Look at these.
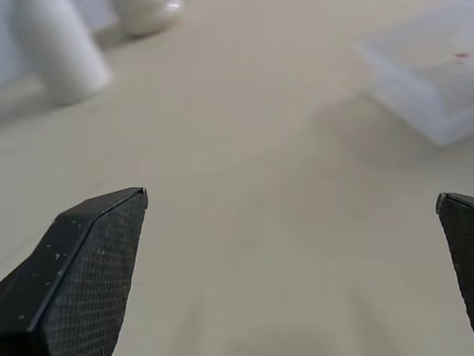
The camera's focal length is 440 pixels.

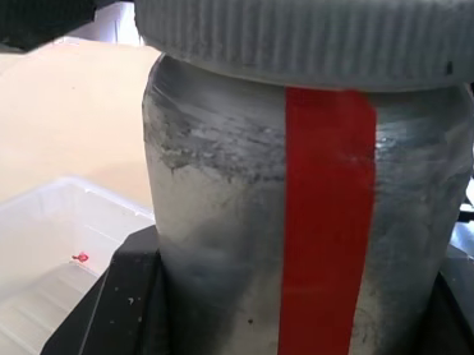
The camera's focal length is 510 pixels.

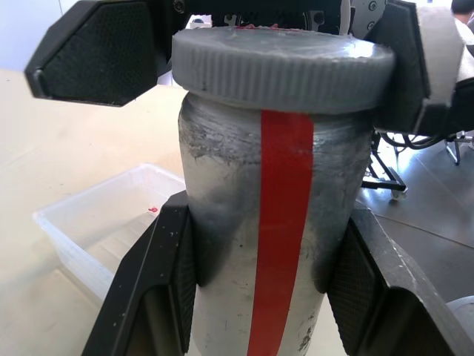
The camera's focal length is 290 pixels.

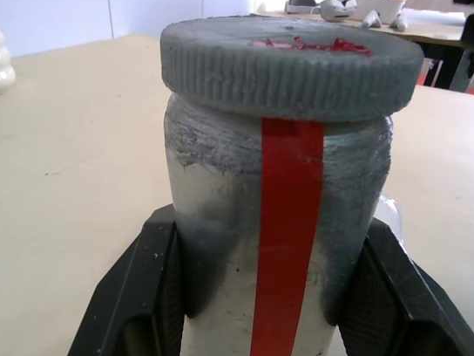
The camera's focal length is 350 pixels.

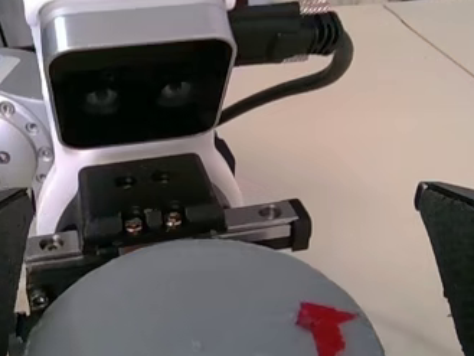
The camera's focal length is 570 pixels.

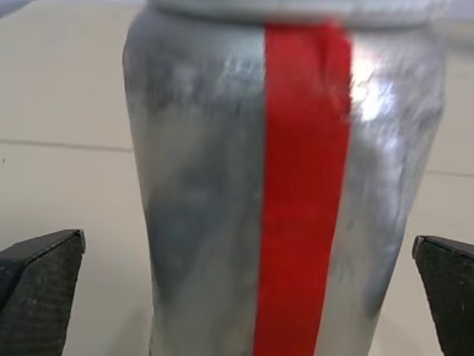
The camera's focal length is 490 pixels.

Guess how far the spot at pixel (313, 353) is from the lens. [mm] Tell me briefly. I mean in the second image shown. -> Close to 66 millimetres.
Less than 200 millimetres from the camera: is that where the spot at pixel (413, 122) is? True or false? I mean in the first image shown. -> false
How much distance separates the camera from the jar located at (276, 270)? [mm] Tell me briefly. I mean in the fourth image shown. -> It's 63 millimetres away.
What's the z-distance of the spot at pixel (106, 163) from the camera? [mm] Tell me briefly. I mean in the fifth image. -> Roughly 157 millimetres.
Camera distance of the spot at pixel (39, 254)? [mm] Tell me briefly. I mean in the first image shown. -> Estimated at 70 millimetres.
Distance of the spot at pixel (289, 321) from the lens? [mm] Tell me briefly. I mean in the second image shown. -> 64 millimetres or so.
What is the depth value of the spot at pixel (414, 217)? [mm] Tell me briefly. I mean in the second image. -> It's about 60 millimetres away.
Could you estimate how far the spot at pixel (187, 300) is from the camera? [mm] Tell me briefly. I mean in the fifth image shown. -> Looks like 84 millimetres.
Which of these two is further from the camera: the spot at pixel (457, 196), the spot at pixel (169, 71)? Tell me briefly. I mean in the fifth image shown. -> My answer is the spot at pixel (169, 71).
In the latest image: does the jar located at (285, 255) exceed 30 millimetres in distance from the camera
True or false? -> true
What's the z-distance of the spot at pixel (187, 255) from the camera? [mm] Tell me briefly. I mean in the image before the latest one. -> It's roughly 92 millimetres from the lens.
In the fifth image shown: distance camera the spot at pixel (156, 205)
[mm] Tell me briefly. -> Around 143 millimetres.
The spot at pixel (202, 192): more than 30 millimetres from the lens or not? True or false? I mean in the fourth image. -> true
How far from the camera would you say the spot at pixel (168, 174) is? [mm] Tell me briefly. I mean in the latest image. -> The spot at pixel (168, 174) sits about 67 millimetres away.
